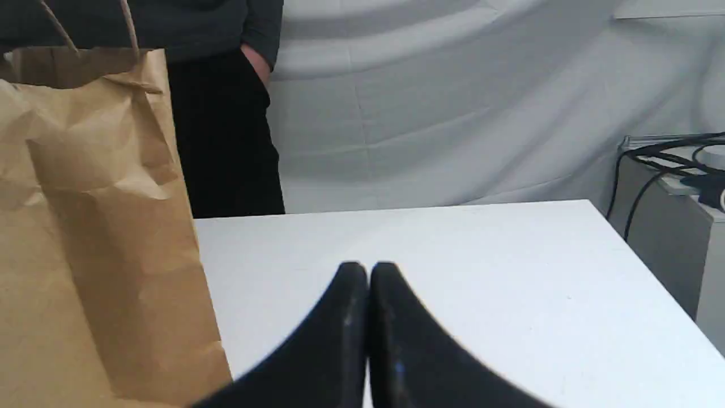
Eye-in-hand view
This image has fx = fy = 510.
Q1. ok so the point at column 26, row 183 and the point at column 572, row 74, which one is further away from the camera in this shot
A1. Looks like the point at column 572, row 74.

Q2. Report the depth value at the point at column 622, row 178. (Unit: cm)
A2. Looks like 128.6cm.

Q3. For the point at column 596, row 360 and the point at column 610, row 207, which is farther from the camera?
A3. The more distant is the point at column 610, row 207.

Q4. What is the distance between the camera and the point at column 398, row 96, in cm?
A4. About 118.7cm.

Q5. How far does the camera sit from the point at column 332, row 59, in cm?
A5. Roughly 113.5cm from the viewpoint.

Q6. Between the point at column 610, row 207 and the point at column 398, row 96, what's the distance, in cm?
A6. It comes to 64.1cm.

